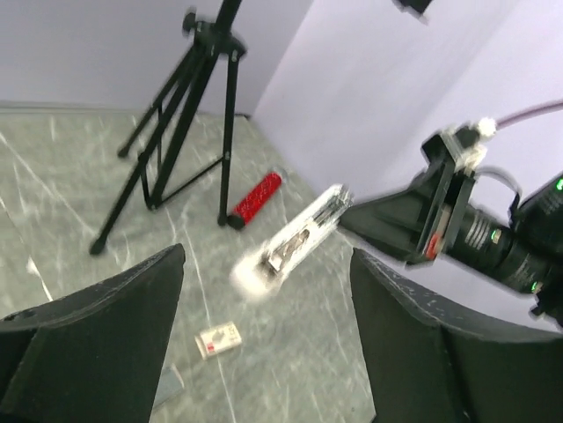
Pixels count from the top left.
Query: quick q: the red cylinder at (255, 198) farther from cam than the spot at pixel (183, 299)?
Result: Yes.
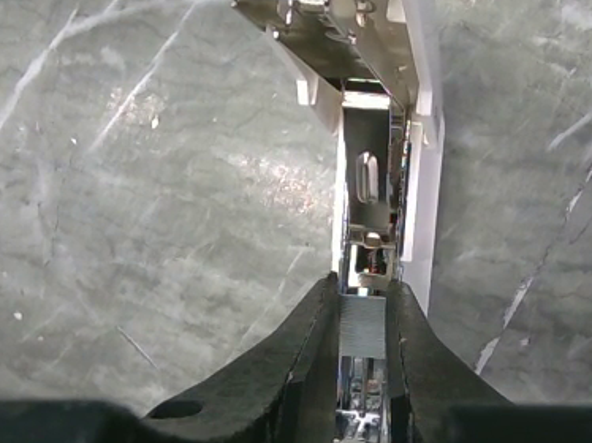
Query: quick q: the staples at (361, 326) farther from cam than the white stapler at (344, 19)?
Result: Yes.
